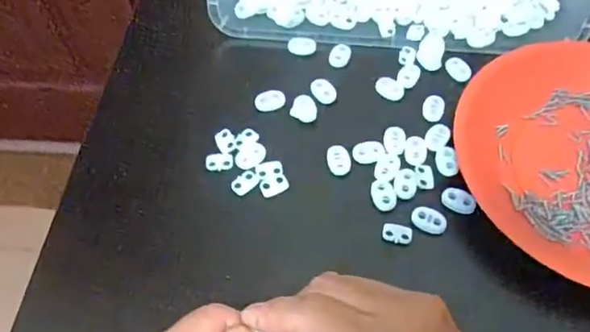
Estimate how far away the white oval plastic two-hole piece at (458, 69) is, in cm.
41.3
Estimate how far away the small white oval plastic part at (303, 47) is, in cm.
42.6
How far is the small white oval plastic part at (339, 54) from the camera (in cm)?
42.1
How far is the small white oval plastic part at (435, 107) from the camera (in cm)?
39.2
